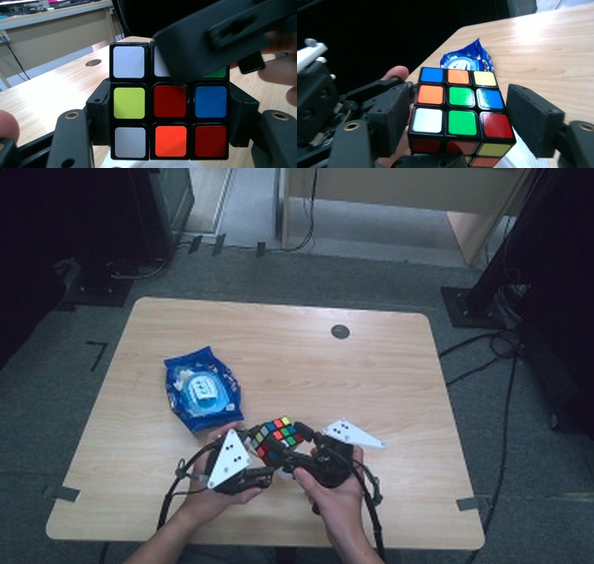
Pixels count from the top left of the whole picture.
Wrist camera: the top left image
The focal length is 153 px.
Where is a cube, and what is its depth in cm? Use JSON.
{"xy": [169, 105], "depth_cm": 7.7}
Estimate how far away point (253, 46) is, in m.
0.065
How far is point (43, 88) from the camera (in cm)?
36.4
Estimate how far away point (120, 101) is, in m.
0.078
